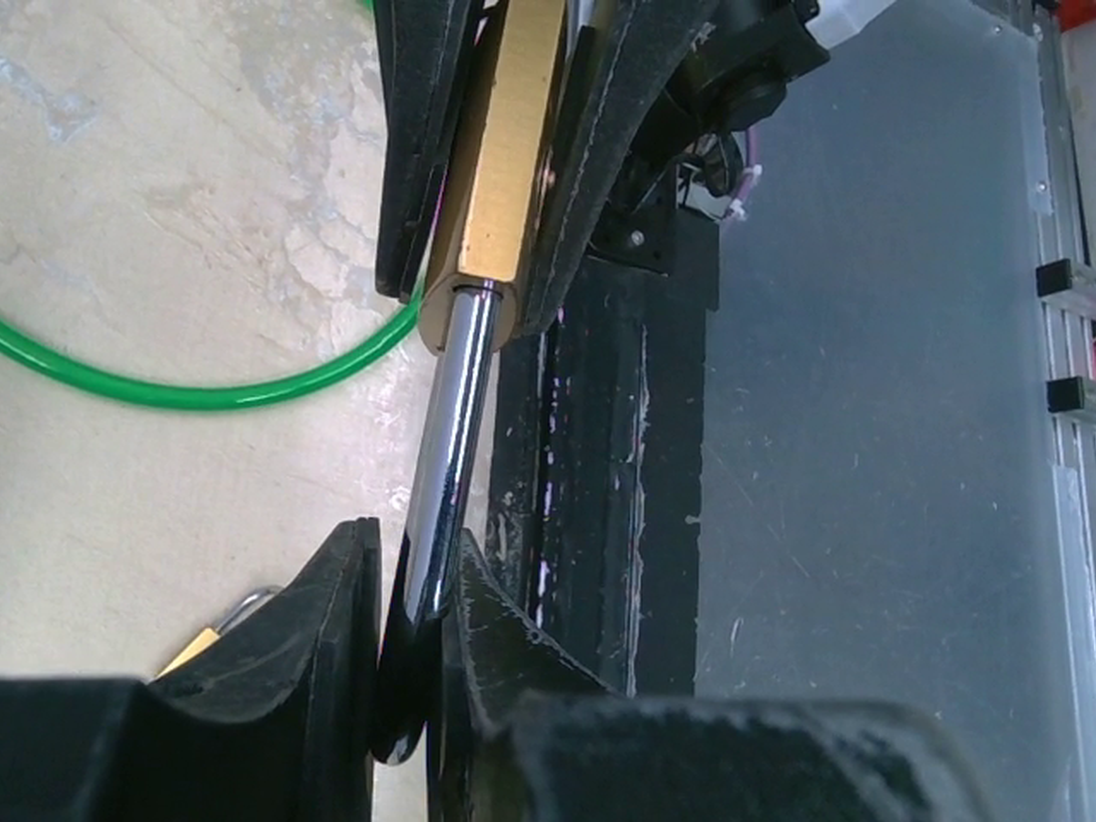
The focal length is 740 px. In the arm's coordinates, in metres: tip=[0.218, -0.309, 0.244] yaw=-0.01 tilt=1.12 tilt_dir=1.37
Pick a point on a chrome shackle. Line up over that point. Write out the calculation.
Chrome shackle: at (449, 464)
Going straight down, the gripper lands at: (245, 572)
Gap right in the image ≈ -0.010 m, ignoring height (the point only appears right of the landing spot because of the viewpoint)
Gap up in the image ≈ 0.006 m
Image right, in the arm's axes = (cos(yaw), sin(yaw)) = (cos(-0.01), sin(-0.01)) = (1.000, -0.010)
Image up, in the arm's axes = (-sin(yaw), cos(yaw)) = (0.010, 1.000)
Move = gap right × image right + gap up × image up = -0.010 × (1.000, -0.010) + 0.006 × (0.010, 1.000) = (-0.010, 0.006) m
Target = tip + move = (0.218, -0.309) + (-0.010, 0.006) = (0.208, -0.303) m
Length of the move = √((-0.010)² + 0.006²) = 0.012 m
Lined up before the move (within 0.02 m)? 0.012 < 0.02, so yes
